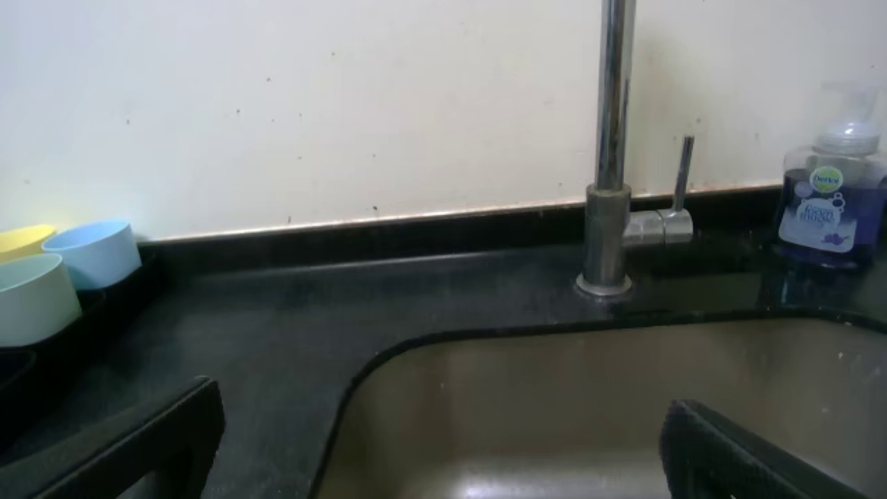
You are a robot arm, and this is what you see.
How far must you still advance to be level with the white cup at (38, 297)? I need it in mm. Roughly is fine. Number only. 244
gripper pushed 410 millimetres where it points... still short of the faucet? No.
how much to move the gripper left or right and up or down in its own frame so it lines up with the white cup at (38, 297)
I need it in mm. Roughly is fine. left: 349 / down: 138
